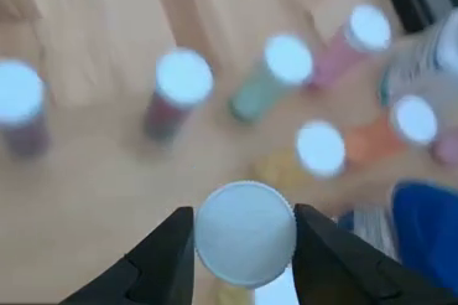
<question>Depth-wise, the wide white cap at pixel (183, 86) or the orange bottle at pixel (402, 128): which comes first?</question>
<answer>wide white cap</answer>
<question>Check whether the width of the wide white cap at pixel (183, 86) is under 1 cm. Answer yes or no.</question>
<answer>No.</answer>
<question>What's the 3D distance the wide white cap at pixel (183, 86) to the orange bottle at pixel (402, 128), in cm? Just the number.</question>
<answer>12.1</answer>
